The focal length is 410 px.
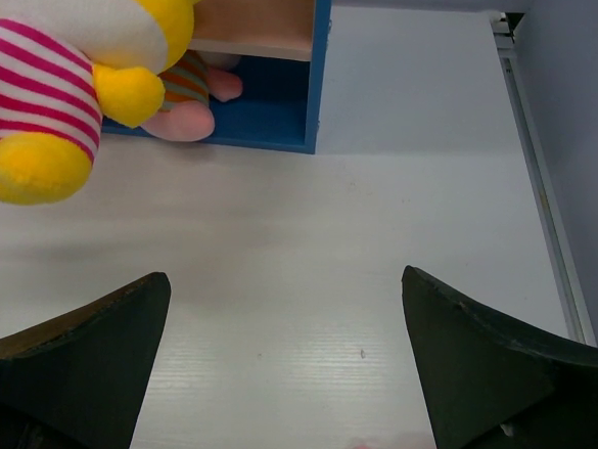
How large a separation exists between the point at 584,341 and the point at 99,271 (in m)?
0.462

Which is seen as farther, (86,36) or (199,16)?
(199,16)

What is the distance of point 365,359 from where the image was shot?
1.166ft

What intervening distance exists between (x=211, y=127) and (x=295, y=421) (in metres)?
0.277

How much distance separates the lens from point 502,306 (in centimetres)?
38.0

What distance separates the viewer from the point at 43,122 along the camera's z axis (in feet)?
0.647

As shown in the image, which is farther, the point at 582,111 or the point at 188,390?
the point at 582,111

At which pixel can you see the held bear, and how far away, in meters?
(61,91), 0.202 meters

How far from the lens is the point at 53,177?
0.191m

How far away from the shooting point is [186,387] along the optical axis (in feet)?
1.116

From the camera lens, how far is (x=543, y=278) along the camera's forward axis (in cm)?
39.4

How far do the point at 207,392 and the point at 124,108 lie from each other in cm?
23.8

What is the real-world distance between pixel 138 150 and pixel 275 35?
0.679 feet

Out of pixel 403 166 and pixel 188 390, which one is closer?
pixel 188 390

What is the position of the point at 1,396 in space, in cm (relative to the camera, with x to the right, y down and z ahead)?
(-4.9, 2.8, 6.6)

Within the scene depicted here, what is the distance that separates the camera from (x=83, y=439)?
0.090 meters

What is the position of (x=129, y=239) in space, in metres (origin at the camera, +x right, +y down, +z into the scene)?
(-0.167, 0.015, 0.396)

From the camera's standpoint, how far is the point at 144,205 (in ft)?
1.353

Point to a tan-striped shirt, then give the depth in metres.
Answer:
[184, 96], 0.391 metres
